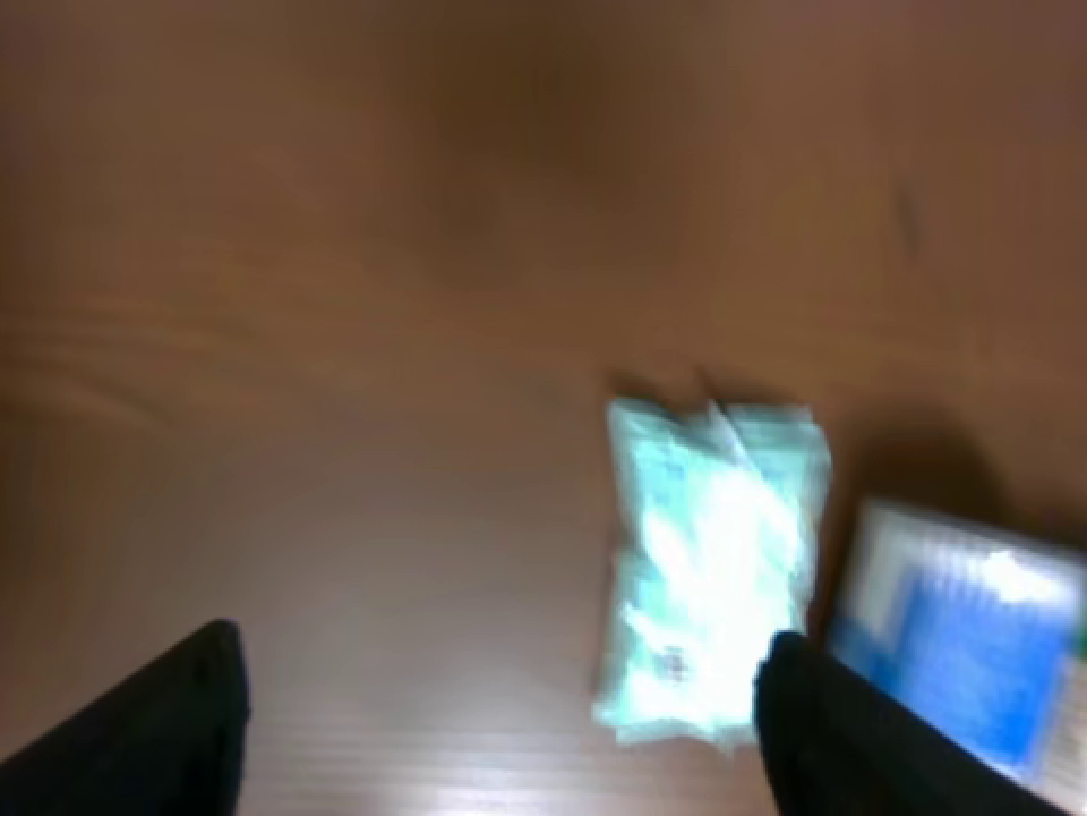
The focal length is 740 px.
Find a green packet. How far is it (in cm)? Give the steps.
Location: (721, 468)
Opposite edges: (703, 738), (720, 408)
Apparent span = √((720 - 703)² + (738 - 408)²) = 330 px
True span ≈ 14.3 cm
Depth = focal length × true span / apparent span = 740 × 14.3 / 330 = 32.1 cm
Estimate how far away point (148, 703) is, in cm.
7.0
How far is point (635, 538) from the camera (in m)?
0.32
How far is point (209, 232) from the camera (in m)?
0.31
